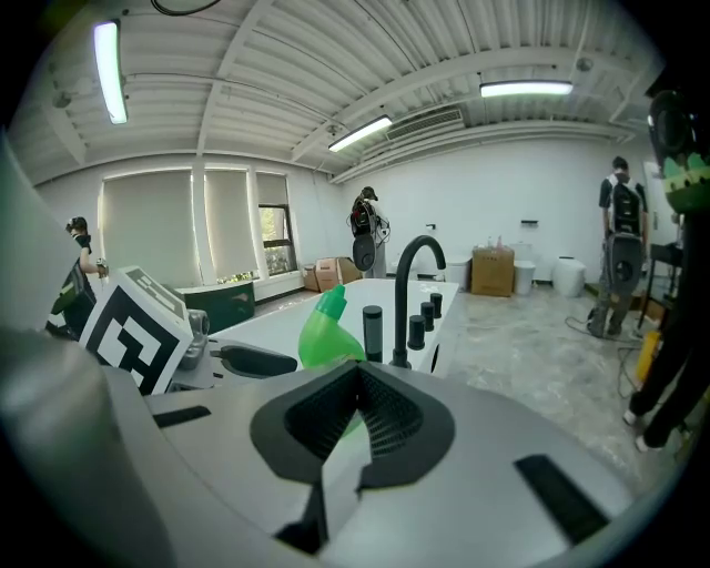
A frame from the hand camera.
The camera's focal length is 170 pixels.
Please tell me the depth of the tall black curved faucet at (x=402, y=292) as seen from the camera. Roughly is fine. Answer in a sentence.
It's about 0.3 m away.
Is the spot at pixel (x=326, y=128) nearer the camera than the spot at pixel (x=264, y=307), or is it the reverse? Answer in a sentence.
The spot at pixel (x=326, y=128) is closer to the camera.
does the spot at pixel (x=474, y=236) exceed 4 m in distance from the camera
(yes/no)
No.
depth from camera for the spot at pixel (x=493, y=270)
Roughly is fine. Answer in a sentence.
The depth is 1.8 m.
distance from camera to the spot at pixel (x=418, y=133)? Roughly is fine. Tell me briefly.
Looks like 2.1 m.
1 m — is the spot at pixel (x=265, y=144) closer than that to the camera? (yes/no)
No.
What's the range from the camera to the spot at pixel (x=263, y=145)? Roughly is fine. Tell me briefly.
Close to 2.2 m.
